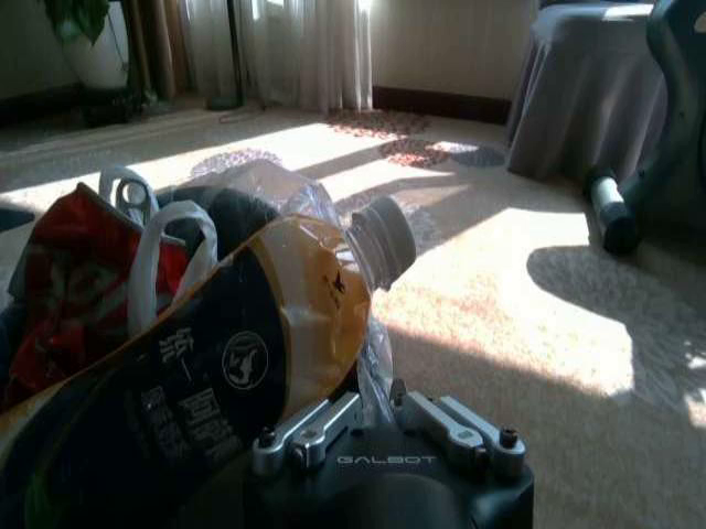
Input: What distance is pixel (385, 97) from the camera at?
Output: Around 2.02 m
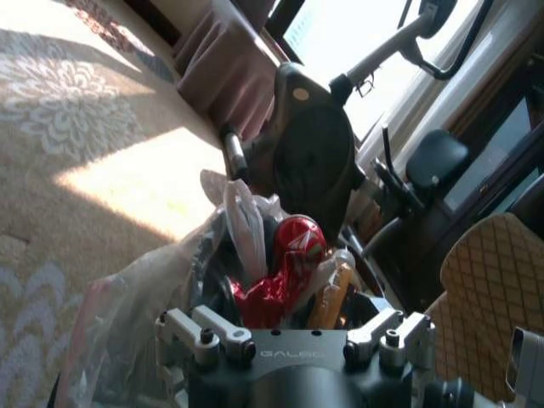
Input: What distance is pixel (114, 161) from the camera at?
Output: Around 0.76 m
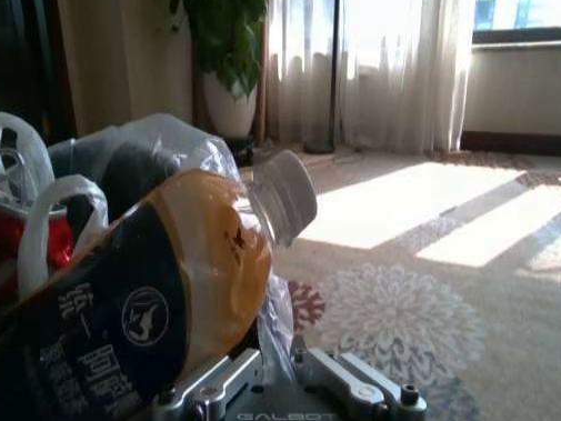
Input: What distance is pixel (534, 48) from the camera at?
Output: Around 2.14 m
